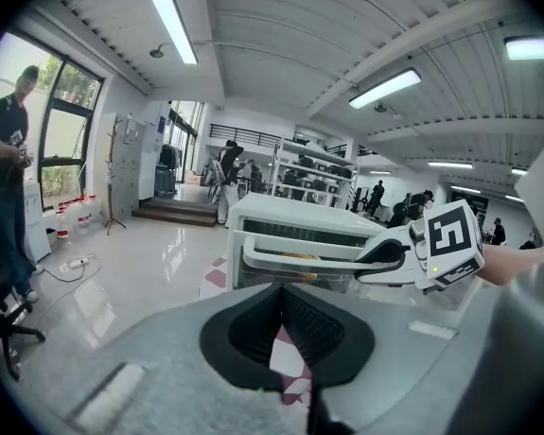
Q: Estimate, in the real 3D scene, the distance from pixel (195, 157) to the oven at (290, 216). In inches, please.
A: approx. 246 inches
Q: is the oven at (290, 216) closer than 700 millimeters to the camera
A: yes
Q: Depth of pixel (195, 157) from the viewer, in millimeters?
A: approx. 5145 millimeters
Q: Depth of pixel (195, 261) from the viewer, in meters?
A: approx. 1.59 meters
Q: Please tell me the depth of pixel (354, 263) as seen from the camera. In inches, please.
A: approx. 9 inches
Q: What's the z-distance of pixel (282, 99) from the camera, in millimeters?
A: approx. 2629 millimeters
